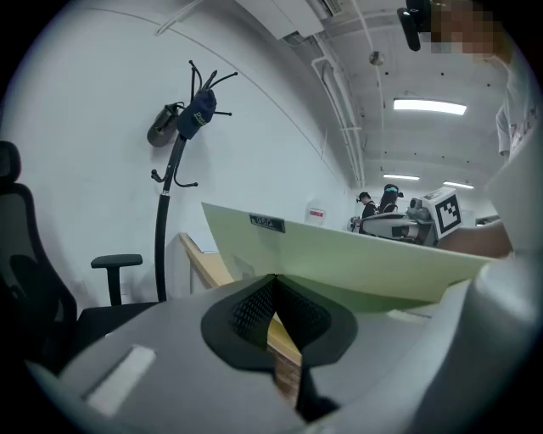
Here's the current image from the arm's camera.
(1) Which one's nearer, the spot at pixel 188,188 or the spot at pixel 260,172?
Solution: The spot at pixel 188,188.
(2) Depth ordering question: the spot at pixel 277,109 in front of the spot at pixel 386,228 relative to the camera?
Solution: No.
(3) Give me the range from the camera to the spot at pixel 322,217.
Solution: 1.810 m.
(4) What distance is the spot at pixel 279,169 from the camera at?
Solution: 1.303 m.
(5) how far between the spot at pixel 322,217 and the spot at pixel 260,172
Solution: 1.170 m.
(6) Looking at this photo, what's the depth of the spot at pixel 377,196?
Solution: 4.117 m.
